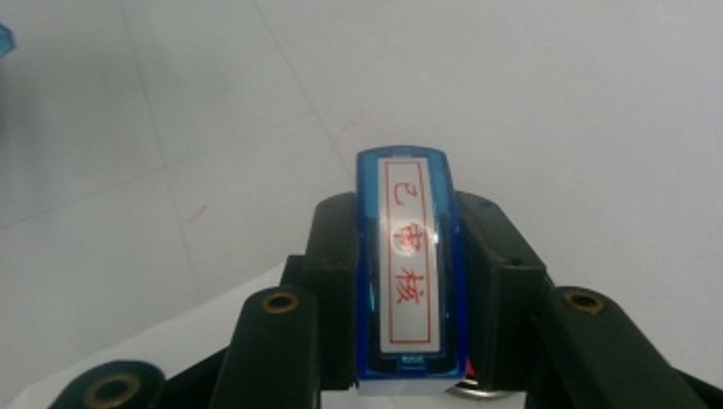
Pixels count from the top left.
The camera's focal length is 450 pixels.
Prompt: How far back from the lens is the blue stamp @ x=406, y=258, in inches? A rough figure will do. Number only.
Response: 3

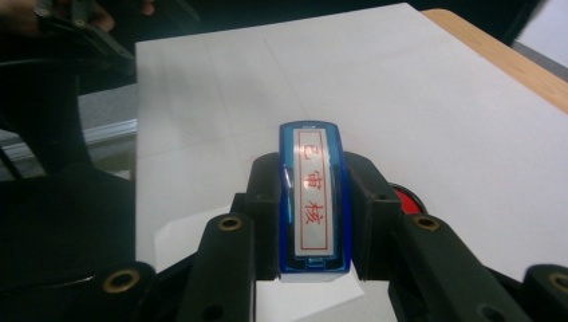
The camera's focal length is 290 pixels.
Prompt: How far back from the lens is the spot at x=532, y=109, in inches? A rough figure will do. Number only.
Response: 14

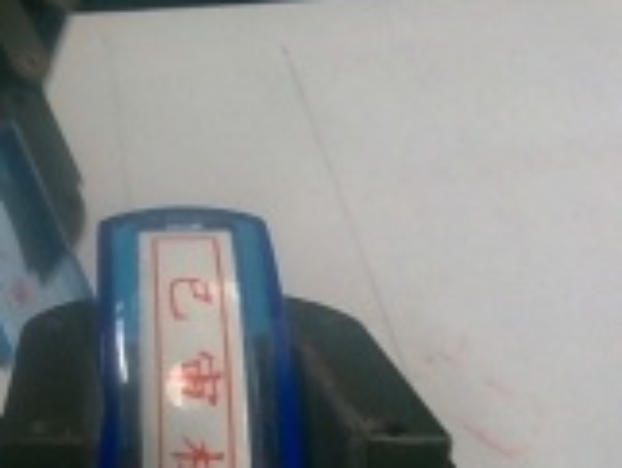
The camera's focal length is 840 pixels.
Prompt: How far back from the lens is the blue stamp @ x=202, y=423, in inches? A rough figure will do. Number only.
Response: 3

